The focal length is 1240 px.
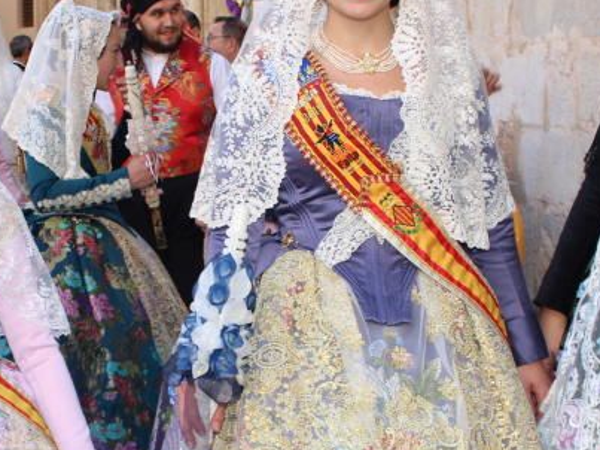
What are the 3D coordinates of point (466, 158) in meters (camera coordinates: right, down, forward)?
(0.36, -0.14, 2.74)

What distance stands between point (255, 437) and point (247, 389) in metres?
0.11

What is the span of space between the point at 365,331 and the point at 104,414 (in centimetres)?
159

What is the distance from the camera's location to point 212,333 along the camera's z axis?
8.19ft

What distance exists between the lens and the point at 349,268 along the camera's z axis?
104 inches

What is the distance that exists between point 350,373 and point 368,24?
2.55 ft

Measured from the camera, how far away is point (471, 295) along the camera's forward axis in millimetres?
2638

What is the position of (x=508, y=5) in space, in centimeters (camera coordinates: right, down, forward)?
(70, -74, 431)

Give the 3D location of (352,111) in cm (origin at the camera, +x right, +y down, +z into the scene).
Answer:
(11, -24, 269)

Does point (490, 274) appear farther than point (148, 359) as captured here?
No

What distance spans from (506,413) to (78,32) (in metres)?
2.42

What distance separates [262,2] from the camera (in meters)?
2.83

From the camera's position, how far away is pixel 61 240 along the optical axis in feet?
13.5

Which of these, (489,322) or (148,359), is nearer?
(489,322)

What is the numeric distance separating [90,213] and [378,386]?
1.99 m

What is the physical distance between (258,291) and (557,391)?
66 cm

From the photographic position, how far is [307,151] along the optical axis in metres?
2.65

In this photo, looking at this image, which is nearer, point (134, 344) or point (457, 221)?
point (457, 221)

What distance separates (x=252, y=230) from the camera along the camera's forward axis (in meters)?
2.69

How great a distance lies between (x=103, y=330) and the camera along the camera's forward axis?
3987 millimetres

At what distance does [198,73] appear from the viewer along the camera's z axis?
4798mm
